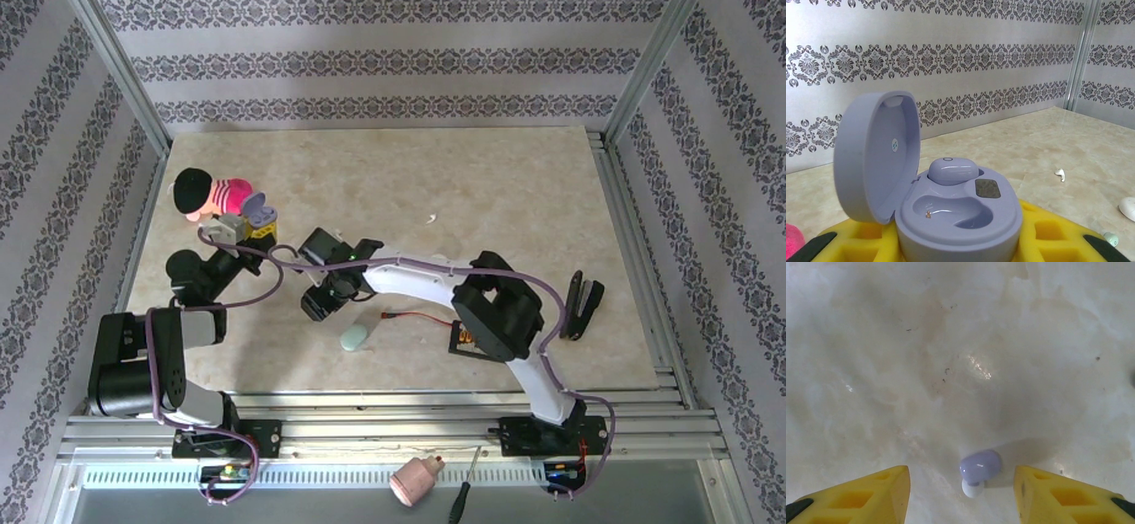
In gripper-forward terms, how far away is the loose lavender earbud near (980,465) from the tips (inches)?

0.9

sideways move needed to align with the loose lavender earbud near (980,465) (inches)?

right 0.4

